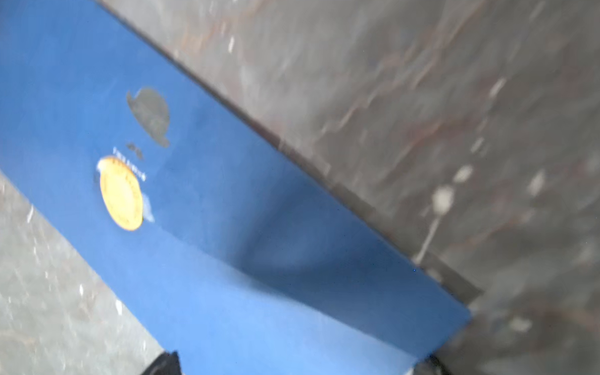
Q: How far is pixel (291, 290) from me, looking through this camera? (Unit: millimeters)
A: ~109 millimeters
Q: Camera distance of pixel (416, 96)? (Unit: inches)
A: ~3.0 inches
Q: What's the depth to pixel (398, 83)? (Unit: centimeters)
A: ~7.8 centimeters
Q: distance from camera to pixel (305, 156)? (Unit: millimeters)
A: ~94 millimeters
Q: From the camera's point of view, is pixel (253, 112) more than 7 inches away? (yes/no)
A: No
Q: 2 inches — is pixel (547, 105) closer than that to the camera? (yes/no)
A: No
